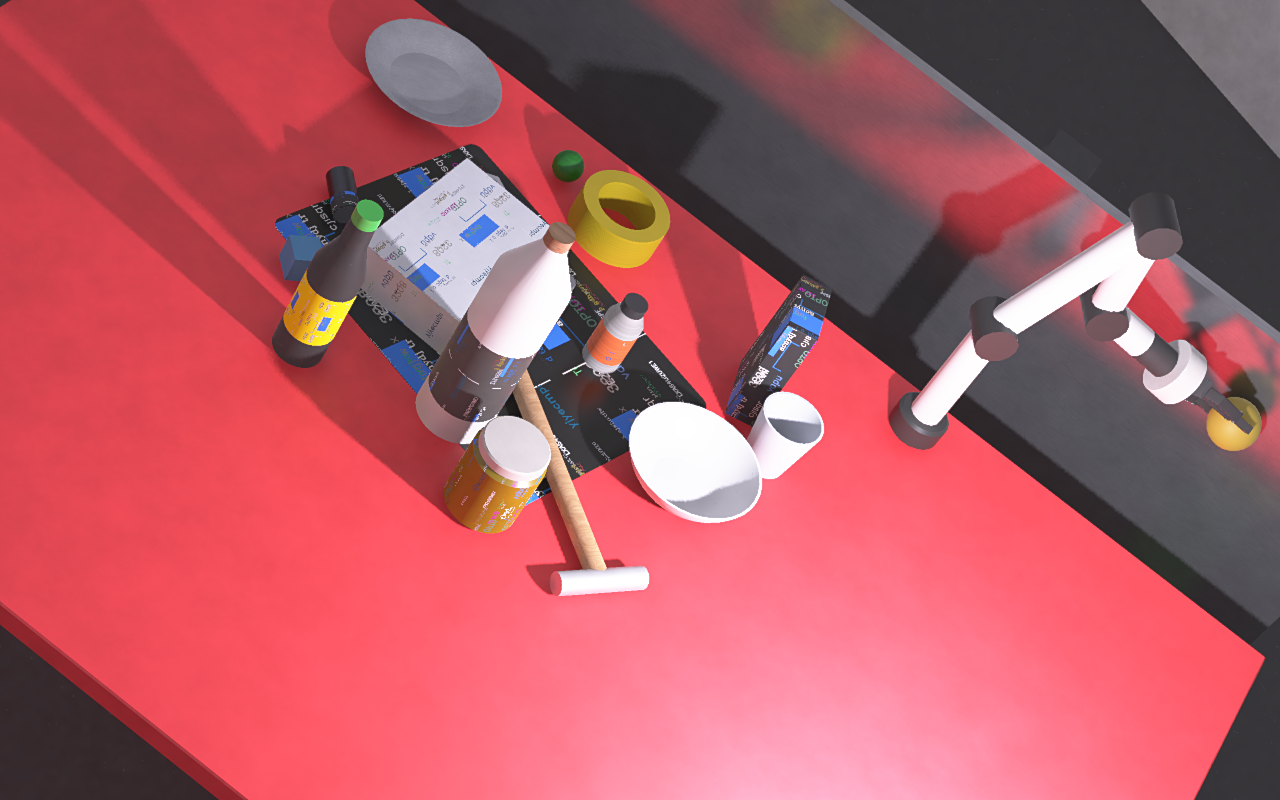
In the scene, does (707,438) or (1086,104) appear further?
(1086,104)

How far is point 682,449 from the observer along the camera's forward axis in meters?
3.17

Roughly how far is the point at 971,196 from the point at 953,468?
349mm

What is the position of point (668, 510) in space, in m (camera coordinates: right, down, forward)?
(0.032, 0.124, 3.072)

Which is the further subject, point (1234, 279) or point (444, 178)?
point (1234, 279)

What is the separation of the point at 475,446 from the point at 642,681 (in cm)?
30.9

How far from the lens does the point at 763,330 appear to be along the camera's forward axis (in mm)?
3270

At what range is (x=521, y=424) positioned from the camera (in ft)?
9.65

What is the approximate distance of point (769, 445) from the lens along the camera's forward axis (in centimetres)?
316.3

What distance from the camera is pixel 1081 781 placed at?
3.12 meters

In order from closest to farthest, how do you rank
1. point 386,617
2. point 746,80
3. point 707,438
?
point 386,617
point 707,438
point 746,80

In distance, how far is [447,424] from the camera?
9.893 ft

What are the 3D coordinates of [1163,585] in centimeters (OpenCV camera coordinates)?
(64.7, 22.9, 339.2)

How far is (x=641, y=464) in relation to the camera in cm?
312.4

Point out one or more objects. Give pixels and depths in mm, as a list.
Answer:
- jar [497,474]: 2902 mm
- bottle [497,337]: 2911 mm

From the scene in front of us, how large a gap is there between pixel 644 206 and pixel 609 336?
0.865 feet

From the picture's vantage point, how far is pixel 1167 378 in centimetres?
331.6

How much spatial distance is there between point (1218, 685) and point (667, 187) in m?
0.97
